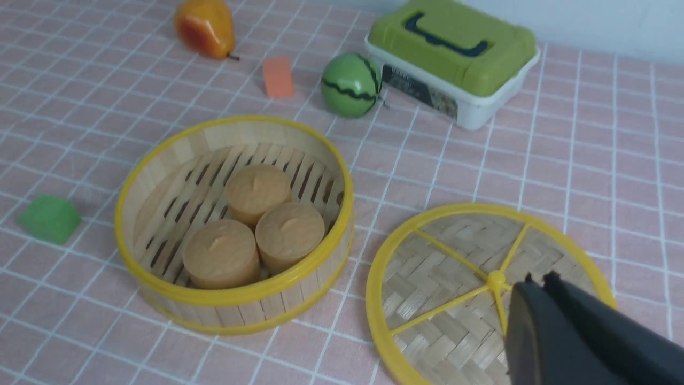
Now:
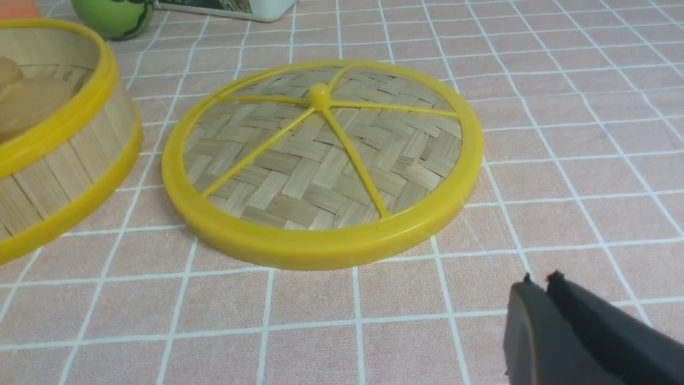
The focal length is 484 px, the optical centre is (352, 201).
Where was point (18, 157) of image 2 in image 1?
[287, 284]
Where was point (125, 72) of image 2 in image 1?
[346, 159]
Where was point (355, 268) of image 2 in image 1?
out of view
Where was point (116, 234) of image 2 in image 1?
[327, 334]
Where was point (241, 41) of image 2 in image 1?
[441, 151]
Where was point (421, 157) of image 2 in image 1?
hidden
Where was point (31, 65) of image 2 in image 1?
[285, 147]
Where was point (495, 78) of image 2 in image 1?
[654, 274]
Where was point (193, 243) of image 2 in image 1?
[376, 363]
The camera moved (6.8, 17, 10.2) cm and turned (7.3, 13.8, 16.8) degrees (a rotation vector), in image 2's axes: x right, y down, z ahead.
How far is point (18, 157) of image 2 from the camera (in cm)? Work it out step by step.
Same point in image 1: (287, 284)
Lens distortion: small
Without the rotation = (287, 284) rotated by (-7.3, -13.8, -16.8) degrees = (199, 391)
Parallax in y = 391 − 157 = 234 px
Pixels from centre = 391 − 201 = 190 px
Depth = (focal length × move down − pixels from centre × move ahead) ÷ parallax = (484 × 17 − 190 × 10.2) ÷ 234 = (8228 − 1938) ÷ 234 = 6290 ÷ 234 = 26.9 cm
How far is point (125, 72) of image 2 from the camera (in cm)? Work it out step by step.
Same point in image 1: (346, 159)
Lens distortion: small
Without the rotation = (346, 159) rotated by (-7.3, -13.8, -16.8) degrees = (225, 241)
Parallax in y = 241 − 72 = 169 px
Pixels from centre = 241 − 201 = 40 px
Depth = (focal length × move down − pixels from centre × move ahead) ÷ parallax = (484 × 17 − 40 × 10.2) ÷ 169 = (8228 − 408) ÷ 169 = 7820 ÷ 169 = 46.3 cm
